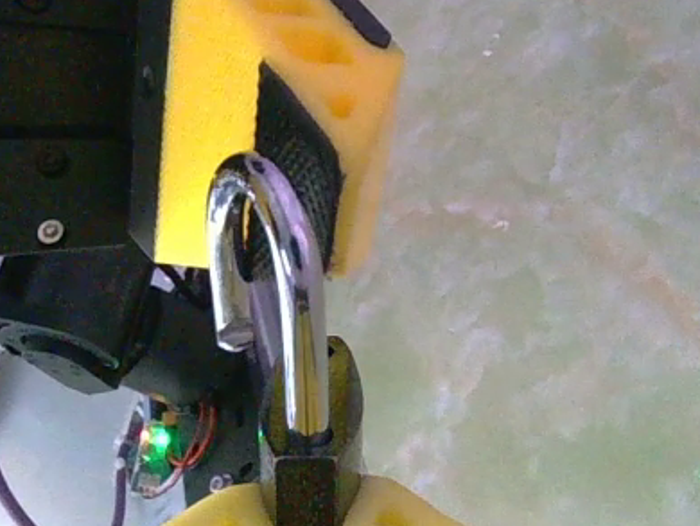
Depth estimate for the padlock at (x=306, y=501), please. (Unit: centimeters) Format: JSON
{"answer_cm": 7.8}
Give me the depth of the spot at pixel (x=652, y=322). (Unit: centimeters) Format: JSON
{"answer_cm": 26.5}
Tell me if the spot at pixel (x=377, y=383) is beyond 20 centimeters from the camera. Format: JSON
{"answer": true}
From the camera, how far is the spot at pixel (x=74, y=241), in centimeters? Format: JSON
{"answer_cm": 14.0}
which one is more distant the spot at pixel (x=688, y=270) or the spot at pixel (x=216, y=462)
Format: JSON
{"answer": "spot at pixel (x=216, y=462)"}
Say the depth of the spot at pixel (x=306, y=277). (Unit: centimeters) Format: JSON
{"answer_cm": 7.2}
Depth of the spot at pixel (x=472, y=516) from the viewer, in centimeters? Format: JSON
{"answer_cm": 28.1}
